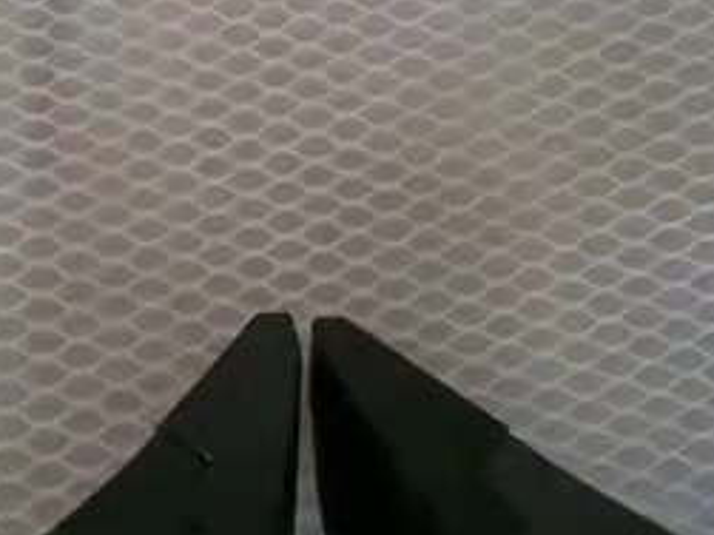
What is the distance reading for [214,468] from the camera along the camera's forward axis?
2.65 inches

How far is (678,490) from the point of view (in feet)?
0.41

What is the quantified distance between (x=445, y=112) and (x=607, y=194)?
0.02 meters

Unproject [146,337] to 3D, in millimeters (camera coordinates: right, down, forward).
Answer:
(-26, 8, 111)

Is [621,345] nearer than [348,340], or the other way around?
[348,340]

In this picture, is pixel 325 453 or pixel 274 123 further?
pixel 274 123

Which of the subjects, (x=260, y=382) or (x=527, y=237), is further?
(x=527, y=237)

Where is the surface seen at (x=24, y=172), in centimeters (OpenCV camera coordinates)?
(-4.2, -1.2, 11.1)

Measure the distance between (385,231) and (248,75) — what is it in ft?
0.09

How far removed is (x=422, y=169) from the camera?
0.12m

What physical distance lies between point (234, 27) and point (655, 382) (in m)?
0.07

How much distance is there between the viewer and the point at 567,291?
125 mm

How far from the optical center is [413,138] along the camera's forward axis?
12.5 cm

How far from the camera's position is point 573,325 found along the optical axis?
124 millimetres

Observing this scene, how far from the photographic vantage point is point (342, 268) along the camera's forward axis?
120 millimetres

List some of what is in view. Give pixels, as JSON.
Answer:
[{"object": "mesh pouch", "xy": [155, 12]}]

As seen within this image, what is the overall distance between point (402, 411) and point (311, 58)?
58mm

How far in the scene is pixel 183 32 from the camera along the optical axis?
119mm
